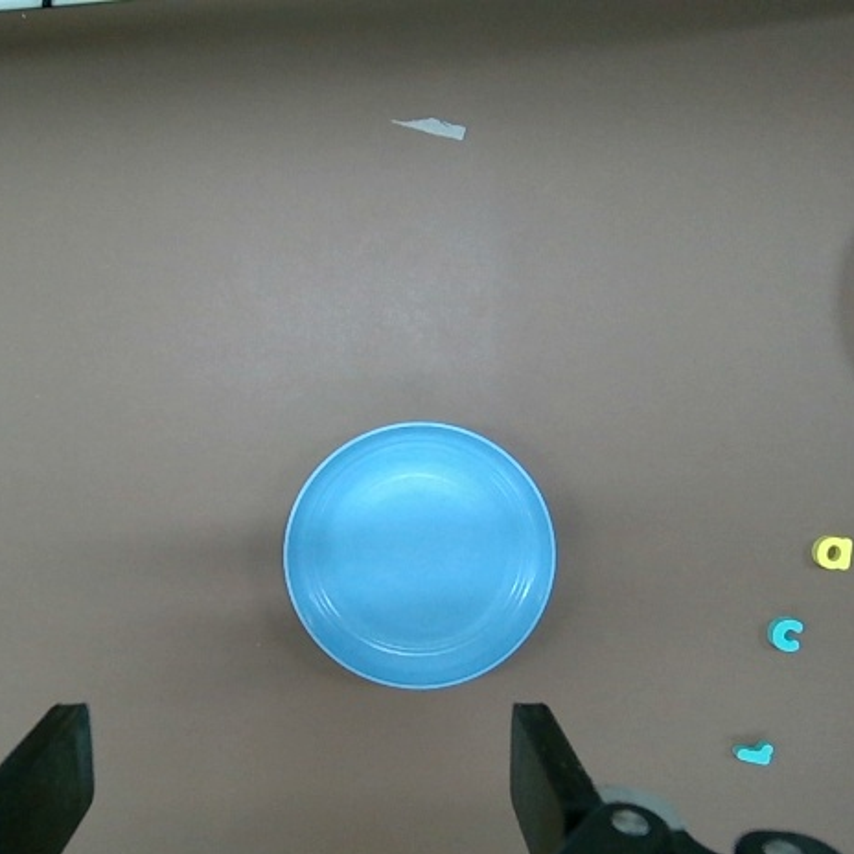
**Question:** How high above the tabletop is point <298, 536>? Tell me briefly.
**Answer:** It's 2.0 centimeters up.

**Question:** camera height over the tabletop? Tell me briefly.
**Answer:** It's 54.3 centimeters up.

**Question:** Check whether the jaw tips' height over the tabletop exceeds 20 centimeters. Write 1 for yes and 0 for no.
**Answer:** 1

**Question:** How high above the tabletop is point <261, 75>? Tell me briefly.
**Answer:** It's 0.0 centimeters up.

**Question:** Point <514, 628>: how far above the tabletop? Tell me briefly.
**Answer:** Its height is 2.0 centimeters.

